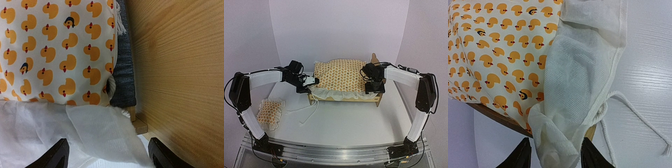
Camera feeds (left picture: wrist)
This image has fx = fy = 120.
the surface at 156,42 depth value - 9.4 cm
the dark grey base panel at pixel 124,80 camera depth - 13.7 cm
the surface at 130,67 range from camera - 13.8 cm
